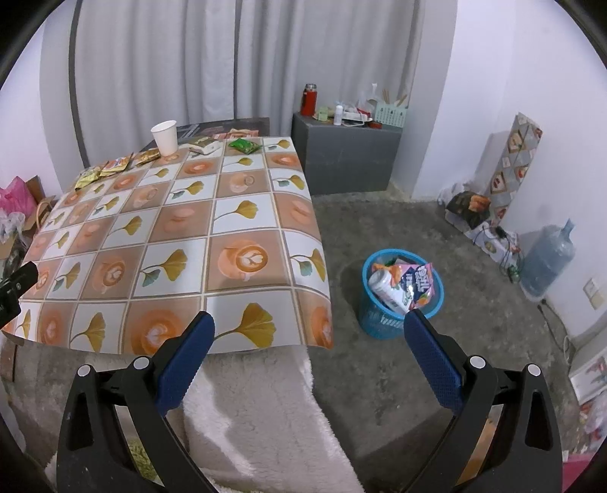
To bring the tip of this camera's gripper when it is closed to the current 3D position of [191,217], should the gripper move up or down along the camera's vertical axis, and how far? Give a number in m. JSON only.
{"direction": "up", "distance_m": 0.085}

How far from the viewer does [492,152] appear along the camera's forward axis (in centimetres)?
110.9

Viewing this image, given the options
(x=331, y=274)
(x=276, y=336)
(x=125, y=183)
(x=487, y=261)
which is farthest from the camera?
(x=487, y=261)

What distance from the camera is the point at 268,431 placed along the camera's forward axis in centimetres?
15.8

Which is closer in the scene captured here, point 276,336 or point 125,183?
point 276,336

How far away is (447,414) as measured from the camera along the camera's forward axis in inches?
19.43

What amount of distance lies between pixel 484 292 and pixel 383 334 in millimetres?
621

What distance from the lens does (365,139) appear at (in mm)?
1077

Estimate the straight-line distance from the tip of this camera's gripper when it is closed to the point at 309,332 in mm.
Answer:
99

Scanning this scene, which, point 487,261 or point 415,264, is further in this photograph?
point 487,261

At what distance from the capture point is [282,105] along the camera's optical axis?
1.069 m

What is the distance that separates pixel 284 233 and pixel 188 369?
0.240 meters

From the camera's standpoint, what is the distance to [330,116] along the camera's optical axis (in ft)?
3.498

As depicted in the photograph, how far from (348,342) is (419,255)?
558 millimetres

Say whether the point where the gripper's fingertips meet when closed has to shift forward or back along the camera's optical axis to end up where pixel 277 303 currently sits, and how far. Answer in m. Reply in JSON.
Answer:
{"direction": "forward", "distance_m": 0.097}

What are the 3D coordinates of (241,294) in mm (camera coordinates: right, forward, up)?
(-71, 228, -45)

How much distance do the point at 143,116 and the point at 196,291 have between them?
1242 millimetres

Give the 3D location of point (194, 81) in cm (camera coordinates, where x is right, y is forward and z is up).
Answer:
(-59.0, 84.0, 85.6)

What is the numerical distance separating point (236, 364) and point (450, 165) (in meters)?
1.534

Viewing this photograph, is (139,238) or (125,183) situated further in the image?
(125,183)

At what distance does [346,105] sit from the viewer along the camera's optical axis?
1.153 m

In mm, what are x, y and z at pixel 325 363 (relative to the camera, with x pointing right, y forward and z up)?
(42, 623, -331)

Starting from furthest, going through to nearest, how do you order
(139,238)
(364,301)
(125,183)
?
(364,301), (125,183), (139,238)

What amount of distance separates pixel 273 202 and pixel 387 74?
138.2cm

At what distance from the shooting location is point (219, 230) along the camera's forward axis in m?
0.298

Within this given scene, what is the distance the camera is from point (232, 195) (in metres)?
0.363

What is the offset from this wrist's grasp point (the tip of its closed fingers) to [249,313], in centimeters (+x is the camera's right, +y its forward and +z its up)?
(-6.1, 8.4, -2.4)
